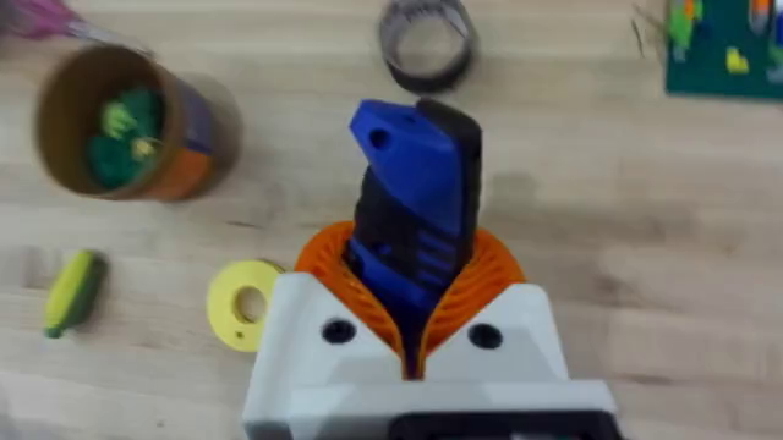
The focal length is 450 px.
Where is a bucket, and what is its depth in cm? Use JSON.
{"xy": [107, 69], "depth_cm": 42.6}
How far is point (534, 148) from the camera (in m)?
0.441
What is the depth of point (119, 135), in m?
0.440
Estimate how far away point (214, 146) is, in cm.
49.1
